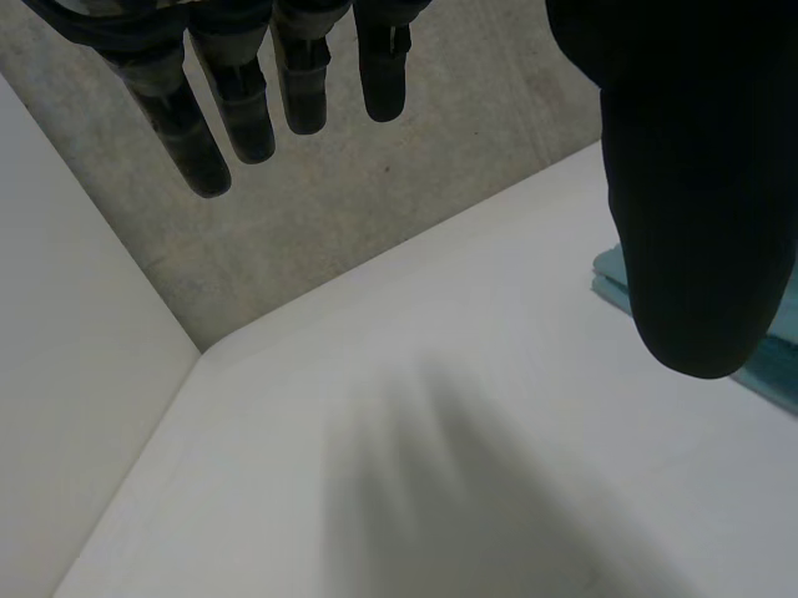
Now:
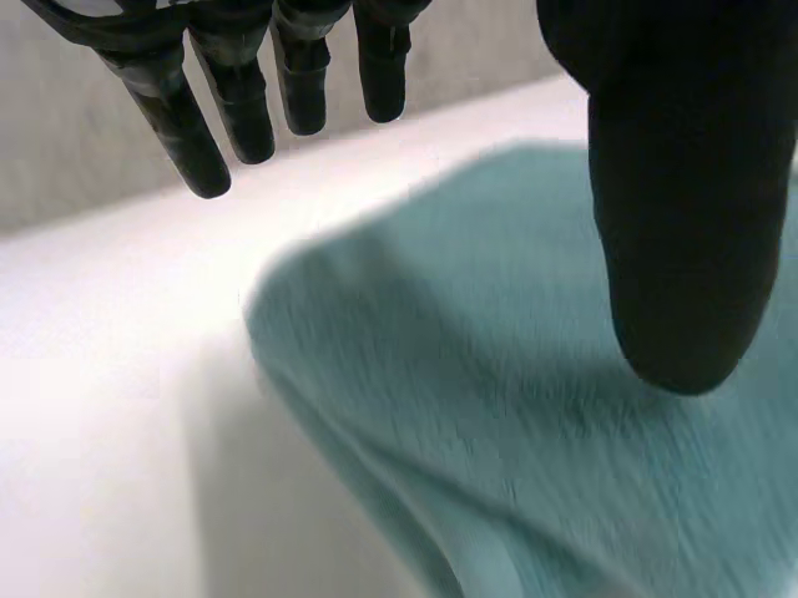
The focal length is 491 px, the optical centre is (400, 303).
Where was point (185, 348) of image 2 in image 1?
[554, 312]
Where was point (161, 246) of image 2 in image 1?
[474, 254]
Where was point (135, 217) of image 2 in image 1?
[432, 243]
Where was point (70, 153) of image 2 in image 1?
[374, 203]
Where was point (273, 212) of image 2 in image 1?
[565, 210]
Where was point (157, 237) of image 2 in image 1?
[464, 250]
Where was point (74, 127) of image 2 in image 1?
[376, 181]
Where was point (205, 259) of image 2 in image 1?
[524, 254]
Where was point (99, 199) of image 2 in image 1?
[395, 237]
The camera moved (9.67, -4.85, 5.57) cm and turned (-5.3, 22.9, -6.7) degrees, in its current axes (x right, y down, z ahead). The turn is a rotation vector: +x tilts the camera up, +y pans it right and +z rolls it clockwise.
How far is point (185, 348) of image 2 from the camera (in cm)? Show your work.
In image 1: (554, 312)
Lens distortion: small
Without the rotation = (554, 312) rotated by (5.3, -22.9, 6.7) degrees = (354, 272)
Shift in x = 354 - 185 = 169 px
Pixels from centre = 354 - 400 = -46 px
Depth = (focal length * move right - pixels from centre * move ahead) / shift = (491 * 9.67 - (-46) * 5.57) / 169 = (4747.97 - (-256.22)) / 169 = 5004.19 / 169 = 29.6 cm
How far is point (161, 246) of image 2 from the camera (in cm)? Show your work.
In image 1: (474, 254)
Lens distortion: small
Without the rotation = (474, 254) rotated by (5.3, -22.9, 6.7) degrees = (283, 203)
Shift in x = 283 - 161 = 122 px
Pixels from centre = 283 - 400 = -117 px
Depth = (focal length * move right - pixels from centre * move ahead) / shift = (491 * 9.67 - (-117) * 5.57) / 122 = (4747.97 - (-651.69)) / 122 = 5399.66 / 122 = 44.3 cm
